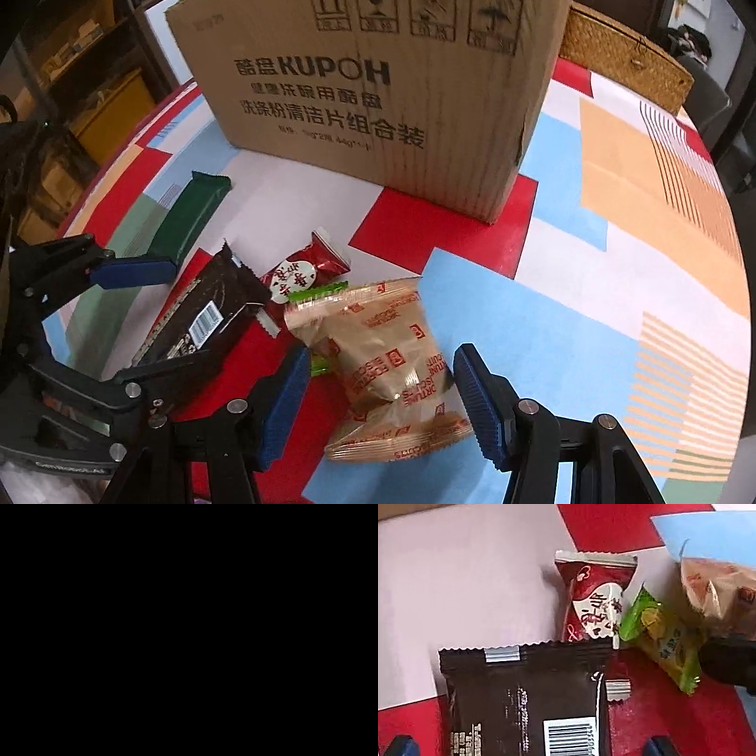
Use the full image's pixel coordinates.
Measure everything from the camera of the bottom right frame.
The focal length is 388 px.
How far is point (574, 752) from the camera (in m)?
0.12
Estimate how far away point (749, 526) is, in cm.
20.3
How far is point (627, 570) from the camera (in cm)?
15.8
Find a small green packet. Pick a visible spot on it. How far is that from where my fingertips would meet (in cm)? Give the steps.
Where the fingertips would meet: pixel (529, 742), depth ≈ 13.1 cm
Small green packet: pixel (665, 639), depth ≈ 14.8 cm
Forward = object depth - fingertip depth = 14.8 - 13.1 = 1.7 cm
Right of the fingertips ≈ 5.4 cm
Down from the fingertips ≈ -3.6 cm
Total distance = √(forward² + right² + down²) = √(1.7² + 5.4² + (-3.6)²) = 6.7 cm
